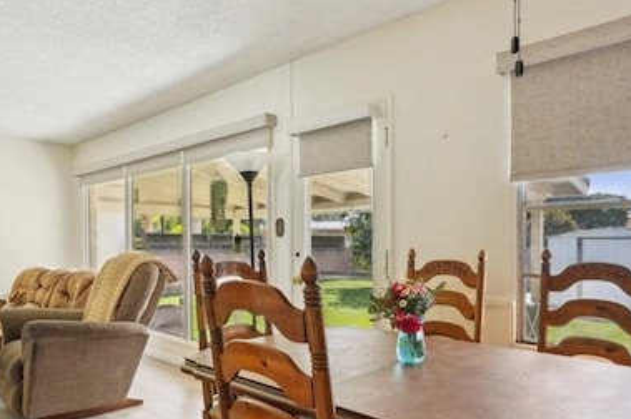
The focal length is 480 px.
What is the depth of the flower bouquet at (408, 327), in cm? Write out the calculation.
Edges: (402, 280), (402, 365)
Real size ≈ 29.1 cm
Size in pixels = 365 − 280 = 85 px
Distance = focal length × real size ÷ size in pixels = 480 × 29.1 ÷ 85 = 164.3 cm
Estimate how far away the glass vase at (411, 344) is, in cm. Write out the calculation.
Edges: (411, 332), (411, 365)
Real size ≈ 11.6 cm
Size in pixels = 365 − 332 = 33 px
Distance = focal length × real size ÷ size in pixels = 480 × 11.6 ÷ 33 = 168.7 cm
